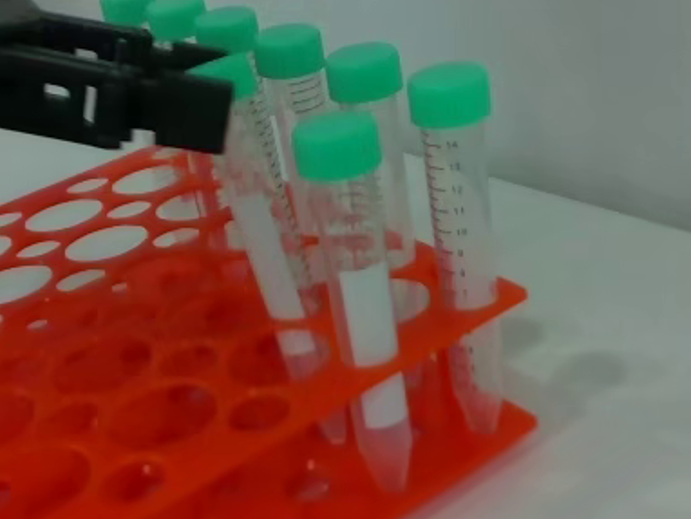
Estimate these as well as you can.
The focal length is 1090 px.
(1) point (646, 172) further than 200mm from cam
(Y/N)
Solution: Y
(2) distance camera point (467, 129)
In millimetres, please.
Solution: Roughly 279mm
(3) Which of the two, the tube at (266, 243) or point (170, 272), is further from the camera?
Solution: Point (170, 272)
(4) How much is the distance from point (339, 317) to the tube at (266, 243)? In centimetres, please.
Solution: Roughly 3.6cm
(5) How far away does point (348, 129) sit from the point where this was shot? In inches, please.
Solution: Roughly 10.1in
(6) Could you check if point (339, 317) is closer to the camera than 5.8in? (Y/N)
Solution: N
